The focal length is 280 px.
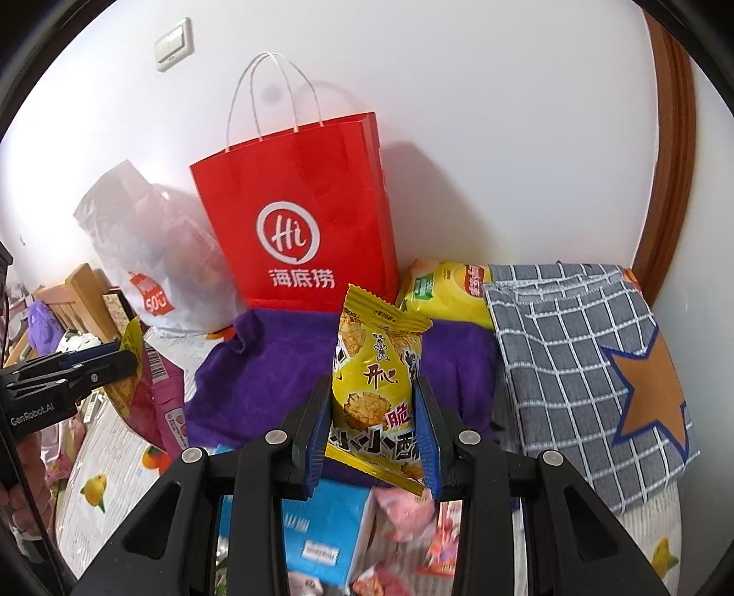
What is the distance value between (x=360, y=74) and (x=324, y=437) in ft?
1.295

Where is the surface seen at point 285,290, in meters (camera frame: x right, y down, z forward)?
(-0.121, -0.029, 0.378)

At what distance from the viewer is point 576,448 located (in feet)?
0.646

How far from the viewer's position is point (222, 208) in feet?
0.986

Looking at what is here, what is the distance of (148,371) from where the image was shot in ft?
0.488

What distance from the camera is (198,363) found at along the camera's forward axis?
381 millimetres

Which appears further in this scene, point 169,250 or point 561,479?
point 169,250

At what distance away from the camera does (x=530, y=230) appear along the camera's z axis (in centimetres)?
37.8

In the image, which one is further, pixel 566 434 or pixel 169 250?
pixel 169 250

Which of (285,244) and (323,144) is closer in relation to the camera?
(323,144)

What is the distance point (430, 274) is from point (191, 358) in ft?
1.309

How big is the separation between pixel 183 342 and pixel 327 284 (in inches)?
11.92

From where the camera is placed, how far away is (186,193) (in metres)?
0.410

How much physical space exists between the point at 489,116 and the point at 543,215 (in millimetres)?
170

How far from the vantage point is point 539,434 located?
0.665 feet

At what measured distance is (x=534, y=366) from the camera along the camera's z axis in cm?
25.5

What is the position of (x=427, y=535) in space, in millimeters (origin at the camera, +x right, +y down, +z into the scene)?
(49, 199, 189)

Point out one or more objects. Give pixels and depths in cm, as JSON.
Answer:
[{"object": "towel", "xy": [274, 366], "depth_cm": 36.0}, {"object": "blue tissue box", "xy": [317, 535], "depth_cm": 15.8}, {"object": "yellow rice-cracker packet", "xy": [374, 372], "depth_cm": 9.9}, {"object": "grey checked cloth", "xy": [583, 348], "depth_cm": 27.9}, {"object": "yellow chip bag", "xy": [450, 289], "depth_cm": 37.1}]
